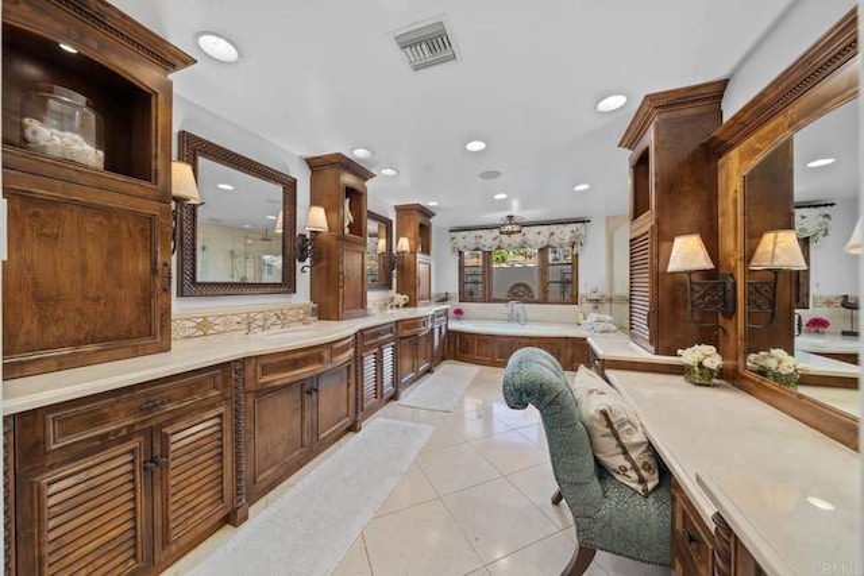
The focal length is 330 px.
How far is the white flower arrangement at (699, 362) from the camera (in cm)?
171.0
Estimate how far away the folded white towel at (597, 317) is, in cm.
463.9
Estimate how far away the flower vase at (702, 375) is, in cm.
171.0
